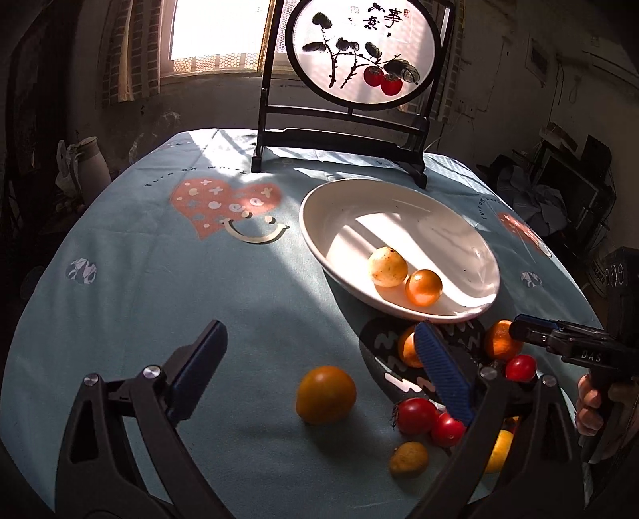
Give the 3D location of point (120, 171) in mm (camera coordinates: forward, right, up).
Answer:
(824, -943, 389)

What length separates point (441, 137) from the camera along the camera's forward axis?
1.049 metres

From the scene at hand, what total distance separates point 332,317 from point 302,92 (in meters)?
1.016

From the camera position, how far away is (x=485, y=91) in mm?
893

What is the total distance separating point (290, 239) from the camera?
0.276 metres

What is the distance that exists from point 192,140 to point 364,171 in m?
0.407

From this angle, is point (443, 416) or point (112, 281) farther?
point (112, 281)

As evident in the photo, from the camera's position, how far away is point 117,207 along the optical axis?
247mm

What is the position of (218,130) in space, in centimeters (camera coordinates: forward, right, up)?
(55.8, -27.0, 32.8)

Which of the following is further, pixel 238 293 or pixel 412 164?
pixel 412 164

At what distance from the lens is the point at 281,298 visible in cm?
21.2

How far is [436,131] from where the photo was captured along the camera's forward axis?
1023mm

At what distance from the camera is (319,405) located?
5.01 inches

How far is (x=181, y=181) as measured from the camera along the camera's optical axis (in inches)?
12.43

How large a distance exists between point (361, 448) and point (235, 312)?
0.145 m

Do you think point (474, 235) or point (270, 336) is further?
point (474, 235)

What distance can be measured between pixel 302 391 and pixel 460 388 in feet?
0.326
